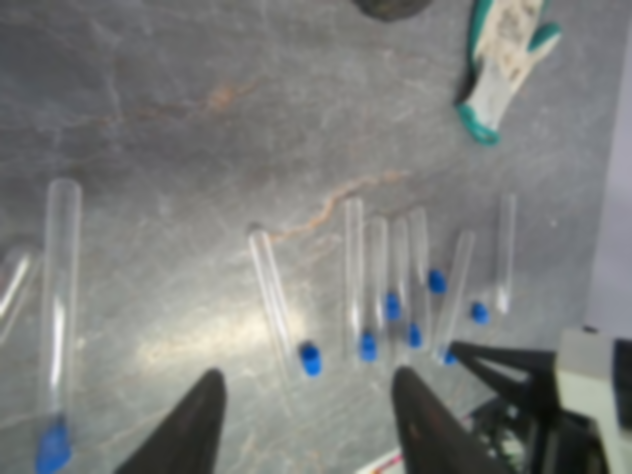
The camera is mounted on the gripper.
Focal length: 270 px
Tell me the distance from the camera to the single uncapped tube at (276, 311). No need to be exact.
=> 21 cm
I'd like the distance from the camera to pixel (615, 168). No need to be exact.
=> 50 cm
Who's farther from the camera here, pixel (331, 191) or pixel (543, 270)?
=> pixel (543, 270)
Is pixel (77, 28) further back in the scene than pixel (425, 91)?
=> no
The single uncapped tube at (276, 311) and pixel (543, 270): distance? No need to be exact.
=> 45 cm
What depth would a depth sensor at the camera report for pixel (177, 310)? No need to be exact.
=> 18 cm
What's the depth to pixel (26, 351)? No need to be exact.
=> 15 cm
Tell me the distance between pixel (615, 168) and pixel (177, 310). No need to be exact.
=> 73 cm
